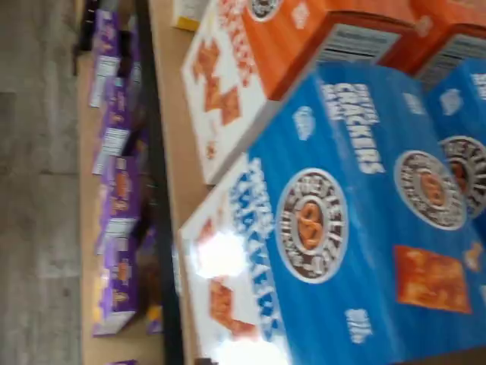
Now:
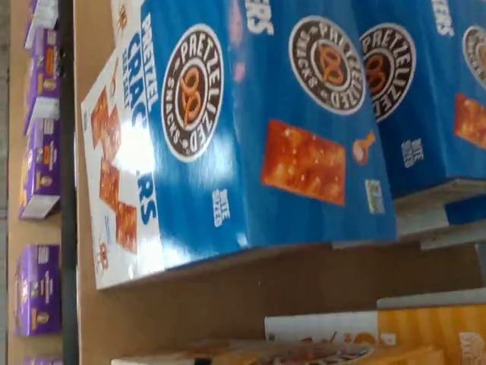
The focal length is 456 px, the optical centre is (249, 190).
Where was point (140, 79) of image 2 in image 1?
[252, 211]
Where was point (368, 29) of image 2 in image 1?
[441, 141]
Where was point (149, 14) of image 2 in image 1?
[258, 158]
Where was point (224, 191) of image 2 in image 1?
[360, 310]
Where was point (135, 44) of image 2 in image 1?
[243, 182]
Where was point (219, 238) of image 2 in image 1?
[361, 355]
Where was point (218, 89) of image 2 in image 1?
[340, 221]
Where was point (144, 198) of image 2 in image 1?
[265, 316]
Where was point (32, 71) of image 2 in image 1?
[105, 196]
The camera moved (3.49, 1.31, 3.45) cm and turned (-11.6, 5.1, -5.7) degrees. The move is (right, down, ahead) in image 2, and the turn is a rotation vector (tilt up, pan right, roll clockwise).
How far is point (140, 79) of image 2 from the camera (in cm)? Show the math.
Match in image 1: (252, 211)
Lens distortion: small
Corrected for the turn = (252, 211) rotated by (11.6, -5.1, 5.7) degrees = (214, 116)
Shift in x = 214 - 140 = 74 px
Pixels from centre = 214 - 249 = -35 px
Depth = (focal length * move right - pixels from centre * move ahead) / shift = (456 * 3.49 - (-35) * 3.45) / 74 = (1591.44 - (-120.75)) / 74 = 1712.19 / 74 = 23.1 cm
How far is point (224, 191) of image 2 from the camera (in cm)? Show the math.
Match in image 1: (360, 310)
Lens distortion: small
Corrected for the turn = (360, 310) rotated by (11.6, -5.1, 5.7) degrees = (308, 222)
Shift in x = 308 - 224 = 84 px
Pixels from centre = 308 - 249 = 59 px
Depth = (focal length * move right - pixels from centre * move ahead) / shift = (456 * 3.49 - 59 * 3.45) / 84 = (1591.44 - 203.55) / 84 = 1387.89 / 84 = 16.5 cm
